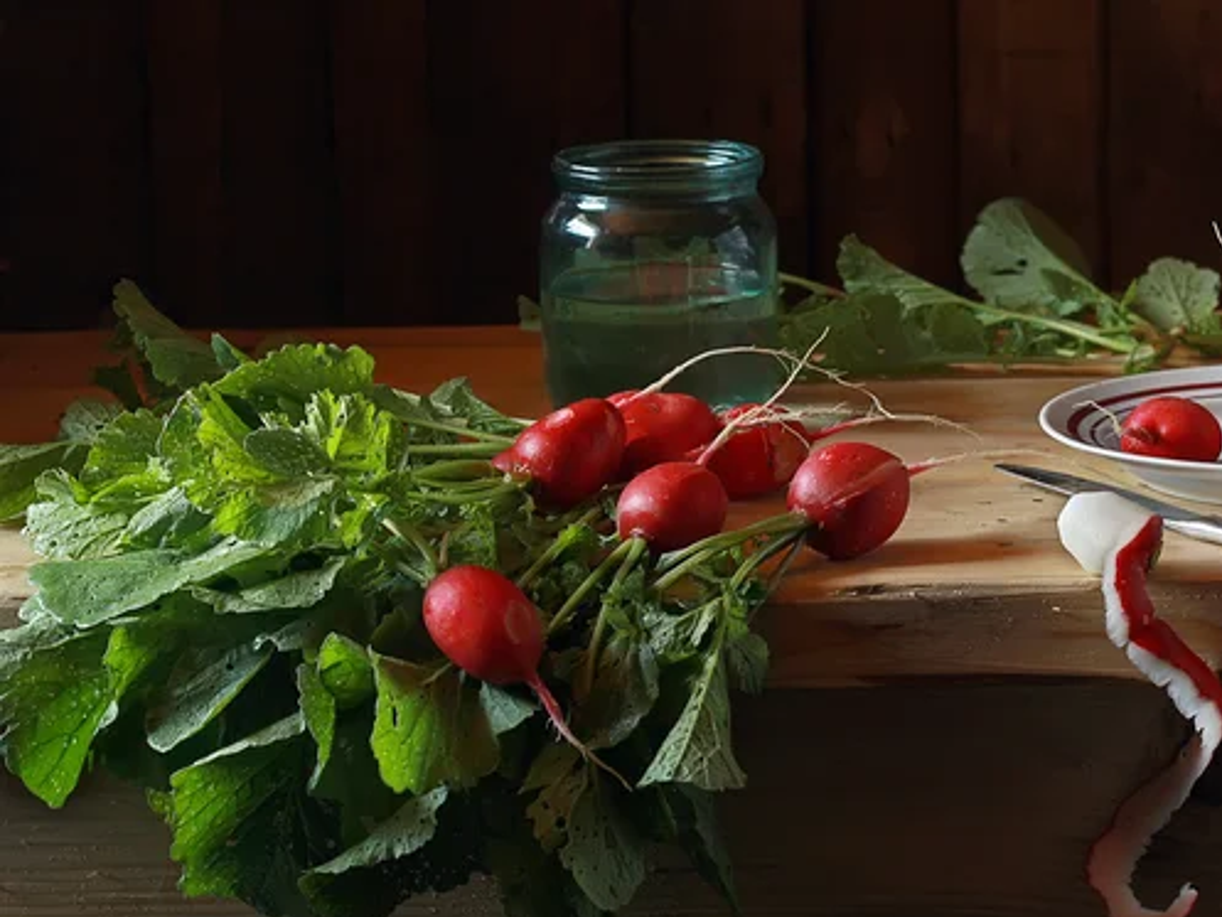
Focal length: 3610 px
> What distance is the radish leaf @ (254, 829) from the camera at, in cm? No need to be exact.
Maybe 110 centimetres.
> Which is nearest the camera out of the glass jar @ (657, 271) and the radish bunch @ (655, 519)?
Pretty sure it's the radish bunch.
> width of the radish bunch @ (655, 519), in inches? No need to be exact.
Best guess: 7 inches.
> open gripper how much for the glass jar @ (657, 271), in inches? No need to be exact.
Approximately 4 inches.
